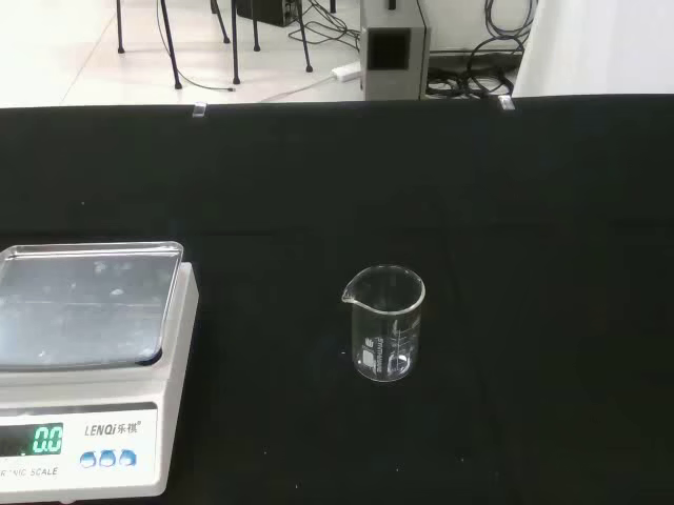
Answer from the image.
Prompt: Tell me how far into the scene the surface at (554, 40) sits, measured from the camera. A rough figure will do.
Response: Approximately 174 cm.

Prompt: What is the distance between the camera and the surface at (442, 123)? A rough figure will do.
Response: Approximately 101 cm.

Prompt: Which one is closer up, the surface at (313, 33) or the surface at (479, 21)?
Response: The surface at (479, 21).

